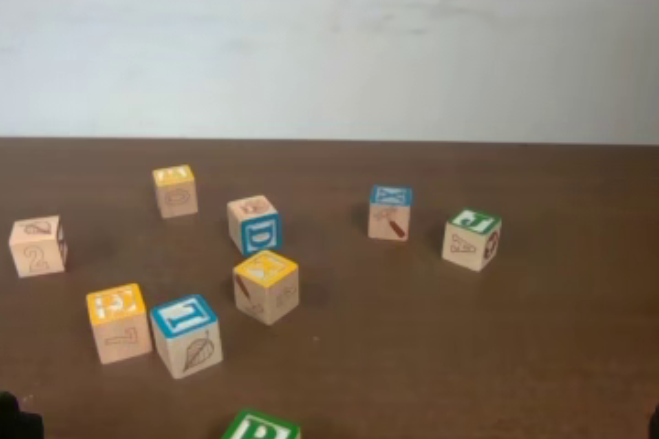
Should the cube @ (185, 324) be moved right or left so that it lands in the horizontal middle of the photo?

right

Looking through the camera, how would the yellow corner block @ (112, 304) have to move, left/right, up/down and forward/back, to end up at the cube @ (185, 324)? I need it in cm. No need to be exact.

right: 5 cm, then down: 1 cm, then back: 1 cm

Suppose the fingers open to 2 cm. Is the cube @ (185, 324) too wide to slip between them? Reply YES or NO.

YES

